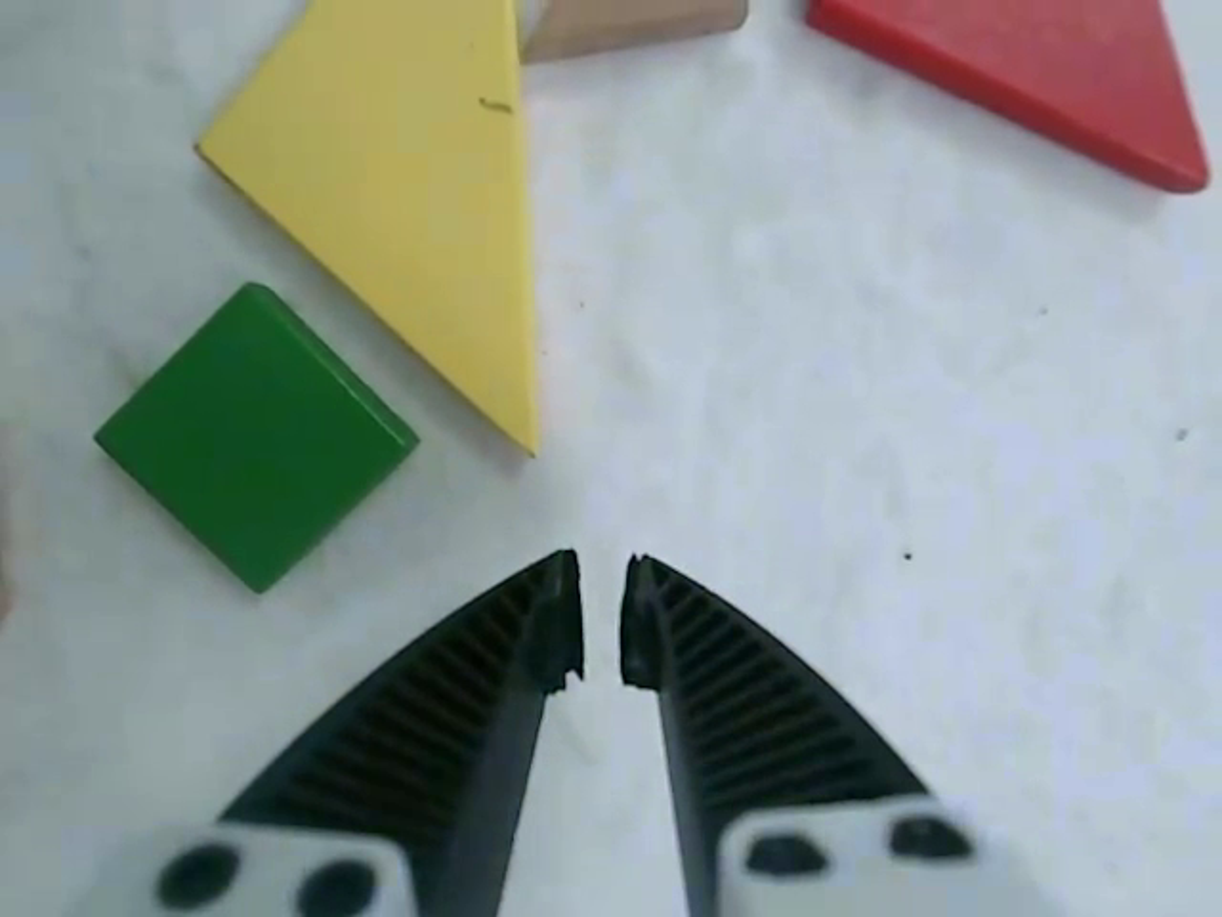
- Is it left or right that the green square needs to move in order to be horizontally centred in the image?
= right
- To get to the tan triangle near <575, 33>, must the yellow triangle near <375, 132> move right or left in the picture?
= right
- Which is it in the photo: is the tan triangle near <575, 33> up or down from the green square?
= up
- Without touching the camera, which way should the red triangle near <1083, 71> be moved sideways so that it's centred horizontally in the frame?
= left
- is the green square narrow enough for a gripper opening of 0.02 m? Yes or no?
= no
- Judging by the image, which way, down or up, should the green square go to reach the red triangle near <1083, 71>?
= up
